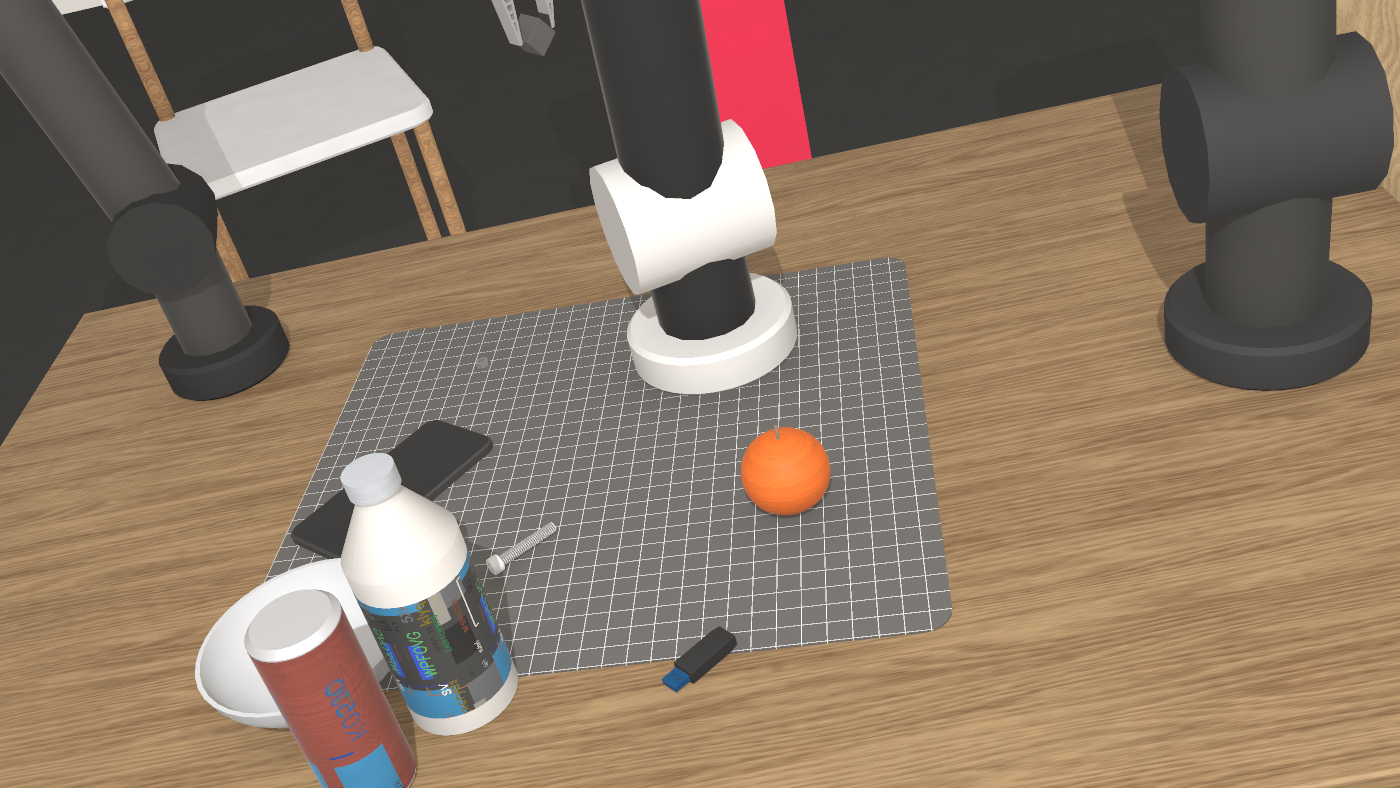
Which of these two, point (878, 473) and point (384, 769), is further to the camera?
point (878, 473)

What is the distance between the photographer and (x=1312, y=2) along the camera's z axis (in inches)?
31.97

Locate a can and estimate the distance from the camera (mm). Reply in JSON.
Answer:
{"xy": [328, 692], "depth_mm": 730}

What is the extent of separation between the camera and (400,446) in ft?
3.526

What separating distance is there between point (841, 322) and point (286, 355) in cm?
51.0

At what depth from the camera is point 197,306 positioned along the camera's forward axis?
1.187m

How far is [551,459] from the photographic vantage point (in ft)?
3.387

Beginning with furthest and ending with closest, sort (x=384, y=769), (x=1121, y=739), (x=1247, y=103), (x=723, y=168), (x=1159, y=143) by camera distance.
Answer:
(x=1159, y=143) → (x=723, y=168) → (x=1247, y=103) → (x=384, y=769) → (x=1121, y=739)

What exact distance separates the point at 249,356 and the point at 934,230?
610mm

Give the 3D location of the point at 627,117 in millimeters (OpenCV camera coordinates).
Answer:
(-50, -191, 948)

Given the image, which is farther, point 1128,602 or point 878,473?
point 878,473

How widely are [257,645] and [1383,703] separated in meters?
0.583

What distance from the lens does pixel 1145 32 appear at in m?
3.029

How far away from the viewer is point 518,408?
1100 mm

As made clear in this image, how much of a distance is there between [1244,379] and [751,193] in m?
0.364

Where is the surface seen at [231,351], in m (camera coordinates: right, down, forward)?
(-0.413, -0.037, 1.209)

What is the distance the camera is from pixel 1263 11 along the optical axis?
81.4 cm

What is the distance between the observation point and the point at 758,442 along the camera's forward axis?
35.69 inches

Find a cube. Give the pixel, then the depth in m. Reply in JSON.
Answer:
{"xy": [535, 34], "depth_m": 1.406}
